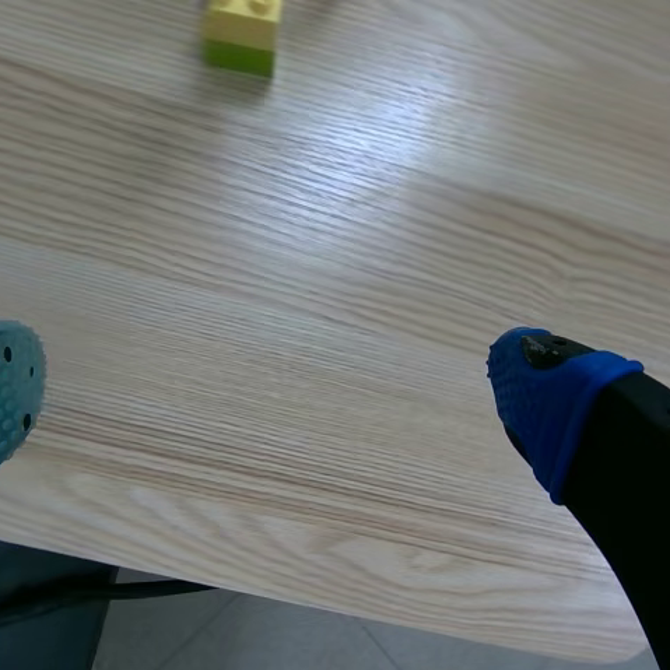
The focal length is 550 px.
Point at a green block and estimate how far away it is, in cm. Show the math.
Location: (232, 56)
Endpoints: (204, 52), (273, 64)
Apparent size = sqrt((273 - 204)^2 + (64 - 52)^2) = 70 px
Physical size: about 3.3 cm
Distance = focal length * physical size / apparent size = 550 * 3.3 / 70 = 25.9 cm
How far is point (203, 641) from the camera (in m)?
0.665
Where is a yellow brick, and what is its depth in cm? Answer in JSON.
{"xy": [235, 21], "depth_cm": 23.4}
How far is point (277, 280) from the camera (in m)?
0.255
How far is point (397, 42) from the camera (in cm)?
27.8
